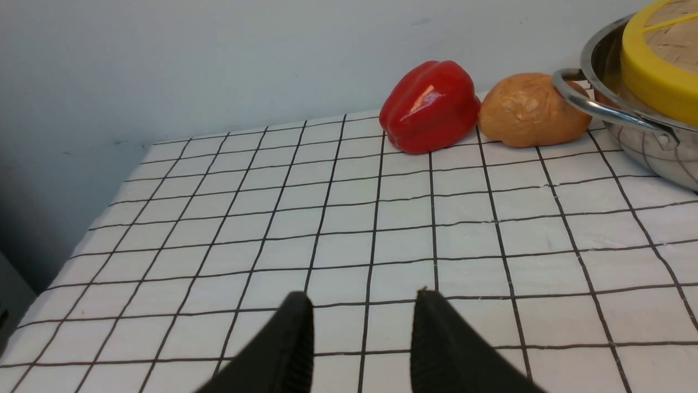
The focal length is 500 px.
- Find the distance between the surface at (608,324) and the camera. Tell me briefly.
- Somewhere near 11.2 inches.
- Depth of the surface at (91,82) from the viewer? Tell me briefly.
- Around 22.7 inches.
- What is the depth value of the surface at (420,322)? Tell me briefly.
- I'd estimate 4.0 inches.
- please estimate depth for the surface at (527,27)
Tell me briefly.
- The depth is 20.0 inches.
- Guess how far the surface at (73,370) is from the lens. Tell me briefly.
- Around 12.9 inches.
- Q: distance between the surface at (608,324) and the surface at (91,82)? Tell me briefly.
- Estimated: 22.4 inches.
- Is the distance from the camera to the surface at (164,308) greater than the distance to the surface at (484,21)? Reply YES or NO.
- NO
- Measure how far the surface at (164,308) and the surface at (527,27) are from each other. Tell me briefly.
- About 16.8 inches.
